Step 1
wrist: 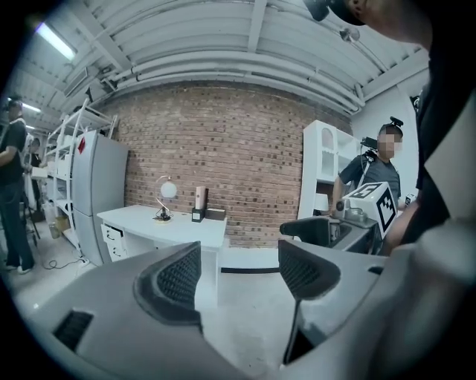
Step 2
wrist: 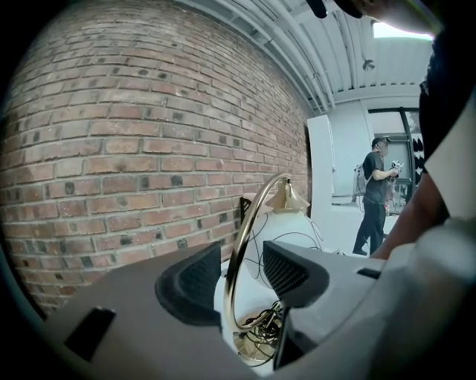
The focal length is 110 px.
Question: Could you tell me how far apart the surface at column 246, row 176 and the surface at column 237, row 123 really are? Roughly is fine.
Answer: 277 mm.

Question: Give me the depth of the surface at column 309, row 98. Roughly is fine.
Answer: 1633 mm.

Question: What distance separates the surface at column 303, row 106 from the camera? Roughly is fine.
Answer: 1322 mm.

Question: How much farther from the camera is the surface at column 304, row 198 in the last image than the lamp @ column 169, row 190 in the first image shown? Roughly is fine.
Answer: 420 mm.

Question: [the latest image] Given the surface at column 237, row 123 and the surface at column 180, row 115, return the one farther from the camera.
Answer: The surface at column 237, row 123.

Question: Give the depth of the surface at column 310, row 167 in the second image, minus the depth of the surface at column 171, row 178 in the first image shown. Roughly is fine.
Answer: 190 mm.

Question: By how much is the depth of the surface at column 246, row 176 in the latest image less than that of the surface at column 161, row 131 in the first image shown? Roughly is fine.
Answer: 563 mm.

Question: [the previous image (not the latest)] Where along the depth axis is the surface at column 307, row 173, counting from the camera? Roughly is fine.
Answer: 1132 mm.

